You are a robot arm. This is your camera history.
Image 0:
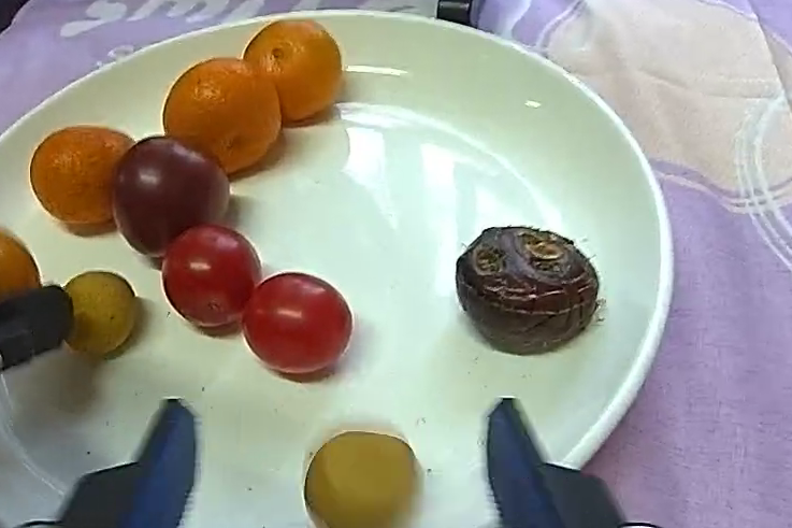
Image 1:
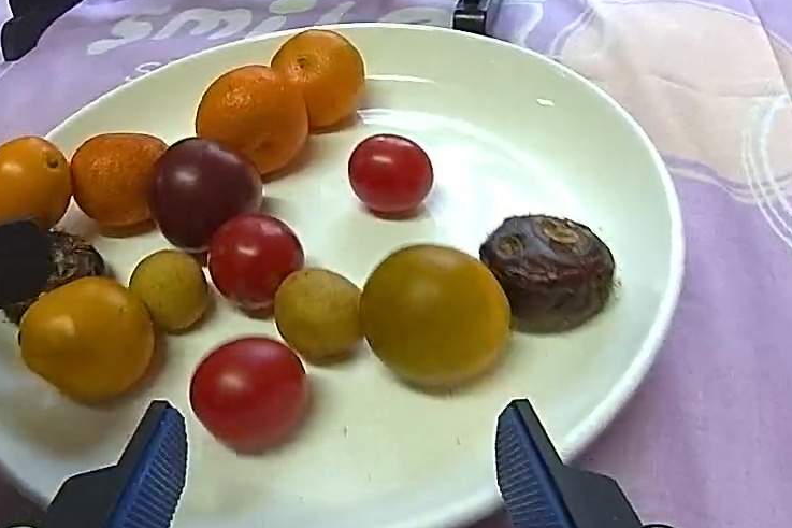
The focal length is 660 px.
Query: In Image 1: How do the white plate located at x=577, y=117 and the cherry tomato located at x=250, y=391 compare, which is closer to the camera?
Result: Going with the cherry tomato.
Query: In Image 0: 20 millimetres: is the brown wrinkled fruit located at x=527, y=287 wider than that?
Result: Yes.
